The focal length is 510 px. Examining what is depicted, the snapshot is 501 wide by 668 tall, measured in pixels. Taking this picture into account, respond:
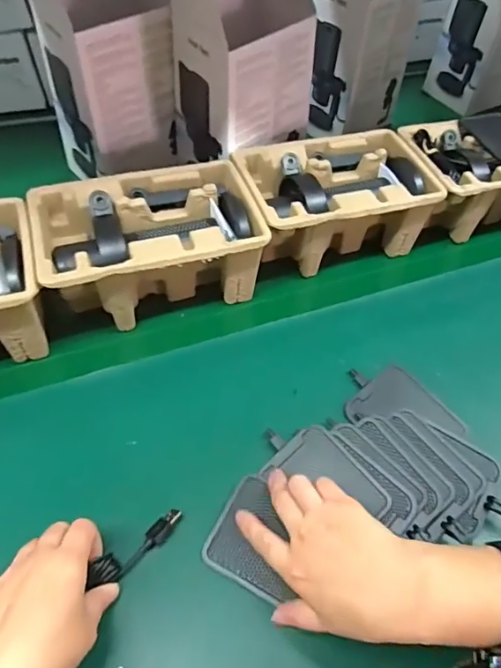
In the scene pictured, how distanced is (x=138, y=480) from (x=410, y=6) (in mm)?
722

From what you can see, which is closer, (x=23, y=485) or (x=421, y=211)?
(x=23, y=485)

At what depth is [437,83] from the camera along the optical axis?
915 mm

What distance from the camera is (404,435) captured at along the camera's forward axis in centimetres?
46.6

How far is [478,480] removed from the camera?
44.8 centimetres

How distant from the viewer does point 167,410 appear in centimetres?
50.1

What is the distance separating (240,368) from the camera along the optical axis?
53.4 centimetres

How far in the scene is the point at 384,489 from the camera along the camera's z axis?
0.438 metres

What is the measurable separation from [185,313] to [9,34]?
501 millimetres

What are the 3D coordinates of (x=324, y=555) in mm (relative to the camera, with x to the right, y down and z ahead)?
(50, 148, 348)

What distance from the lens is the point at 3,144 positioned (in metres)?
0.805

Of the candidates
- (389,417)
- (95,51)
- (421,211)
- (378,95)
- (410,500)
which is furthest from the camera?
(378,95)

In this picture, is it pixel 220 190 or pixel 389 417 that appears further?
pixel 220 190

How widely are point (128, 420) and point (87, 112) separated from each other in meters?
0.361

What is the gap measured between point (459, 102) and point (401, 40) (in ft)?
0.739

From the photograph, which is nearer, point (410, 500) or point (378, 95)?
point (410, 500)

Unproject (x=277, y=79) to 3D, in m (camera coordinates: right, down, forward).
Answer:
(0.032, -0.298, 0.573)

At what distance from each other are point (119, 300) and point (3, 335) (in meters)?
0.111

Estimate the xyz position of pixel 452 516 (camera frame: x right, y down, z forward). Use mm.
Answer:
(173, 156, 433)

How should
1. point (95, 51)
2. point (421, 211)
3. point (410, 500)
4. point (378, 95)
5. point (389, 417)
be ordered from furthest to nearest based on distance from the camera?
1. point (378, 95)
2. point (421, 211)
3. point (95, 51)
4. point (389, 417)
5. point (410, 500)

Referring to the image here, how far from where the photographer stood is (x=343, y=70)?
0.715m

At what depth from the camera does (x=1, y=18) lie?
0.697m

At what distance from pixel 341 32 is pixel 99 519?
0.681m
